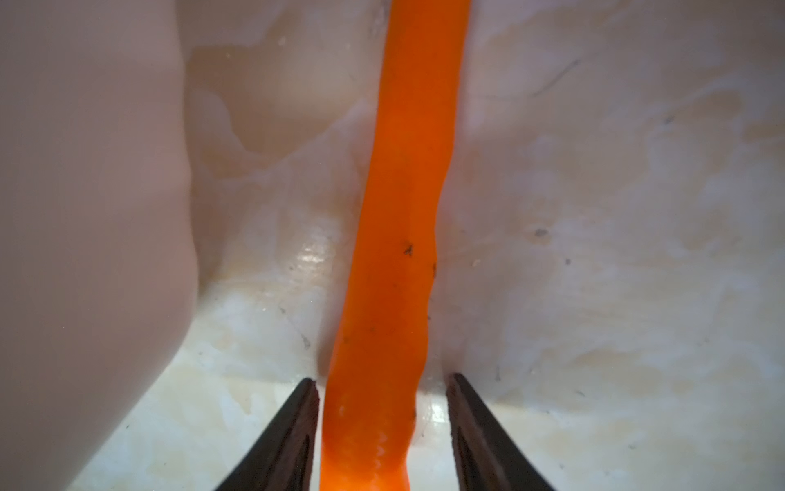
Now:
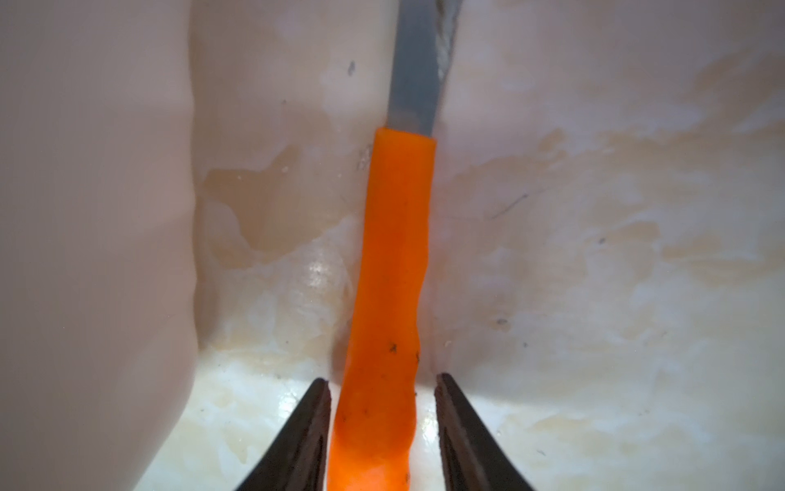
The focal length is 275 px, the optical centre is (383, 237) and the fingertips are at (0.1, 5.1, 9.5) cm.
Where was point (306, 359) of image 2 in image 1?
[313, 288]
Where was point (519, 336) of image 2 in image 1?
[560, 250]
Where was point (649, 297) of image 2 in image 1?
[722, 193]
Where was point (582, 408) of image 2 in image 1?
[631, 338]
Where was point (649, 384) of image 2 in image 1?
[712, 306]
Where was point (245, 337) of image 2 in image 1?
[244, 263]
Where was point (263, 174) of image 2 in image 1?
[257, 50]
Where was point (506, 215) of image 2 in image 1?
[551, 90]
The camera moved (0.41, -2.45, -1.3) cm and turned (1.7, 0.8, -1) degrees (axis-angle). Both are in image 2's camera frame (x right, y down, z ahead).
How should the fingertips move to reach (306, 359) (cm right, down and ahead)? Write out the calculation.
Same point in image 1: (313, 288)
Lens distortion: small, but non-square pixels can throw off triangulation
Estimated depth ~ 10.2 cm
Right of the camera ~ -2.8 cm
Down from the camera ~ 4.2 cm
From the fingertips = (right, down, depth) - fingertips = (-2.8, 4.2, 10.2) - (0.1, 5.1, 9.5) = (-2.9, -0.9, 0.7) cm
Would closing now pinch that exact spot? maybe
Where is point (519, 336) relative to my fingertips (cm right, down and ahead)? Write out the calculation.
Same point in image 1: (560, 250)
Lens distortion: small, but non-square pixels can throw off triangulation
Estimated depth ~ 9.4 cm
Right of the camera ~ 4.7 cm
Down from the camera ~ 3.2 cm
From the fingertips = (right, down, depth) - fingertips = (4.7, 3.2, 9.4) - (0.1, 5.1, 9.5) = (4.6, -1.9, -0.1) cm
Would closing now pinch that exact spot? maybe
